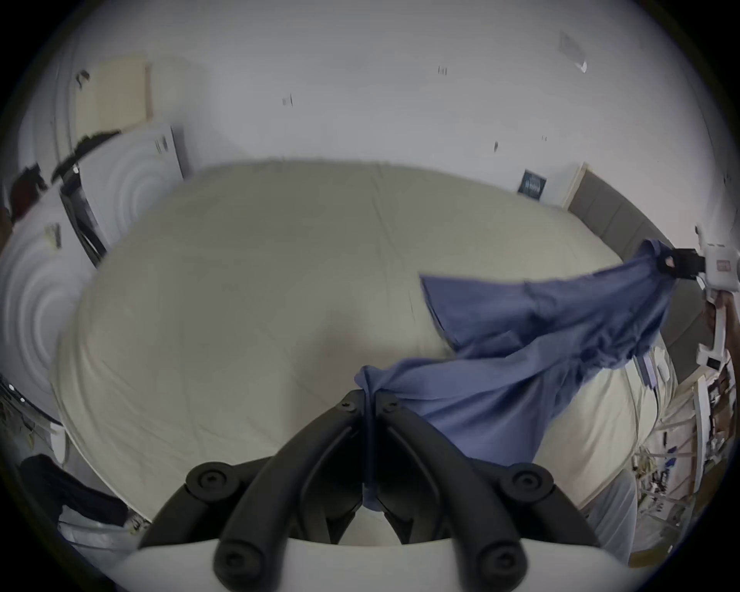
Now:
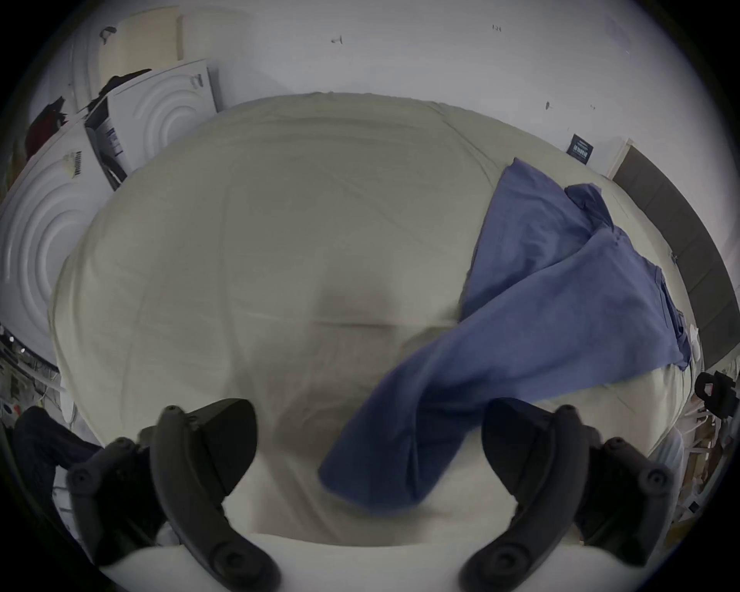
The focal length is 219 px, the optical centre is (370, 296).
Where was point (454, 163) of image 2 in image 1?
[360, 300]
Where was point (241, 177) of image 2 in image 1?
[197, 327]
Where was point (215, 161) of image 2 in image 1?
[177, 295]
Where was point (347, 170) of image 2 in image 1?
[269, 328]
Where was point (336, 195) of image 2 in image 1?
[260, 359]
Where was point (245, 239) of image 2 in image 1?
[207, 395]
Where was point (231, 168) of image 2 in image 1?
[190, 312]
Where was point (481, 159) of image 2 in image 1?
[392, 280]
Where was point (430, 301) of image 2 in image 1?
hidden
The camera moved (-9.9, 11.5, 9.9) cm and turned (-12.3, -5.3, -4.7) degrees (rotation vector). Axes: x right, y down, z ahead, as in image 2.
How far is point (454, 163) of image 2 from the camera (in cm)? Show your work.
In image 1: (360, 300)
Lens distortion: too large to triangulate
Estimated depth ≈ 25.8 cm
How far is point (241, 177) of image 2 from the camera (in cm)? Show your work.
In image 1: (197, 327)
Lens distortion: too large to triangulate
Estimated depth ≈ 22.2 cm
